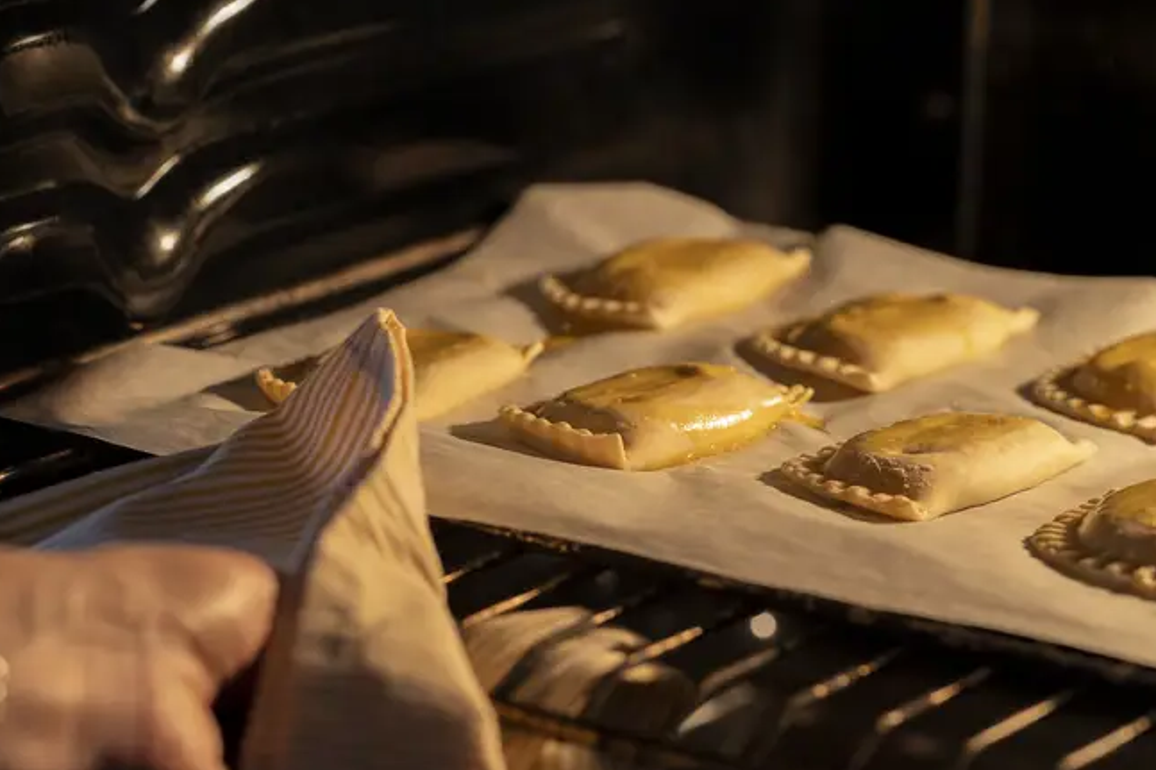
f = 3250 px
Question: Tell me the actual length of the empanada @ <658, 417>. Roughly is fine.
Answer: 106 mm

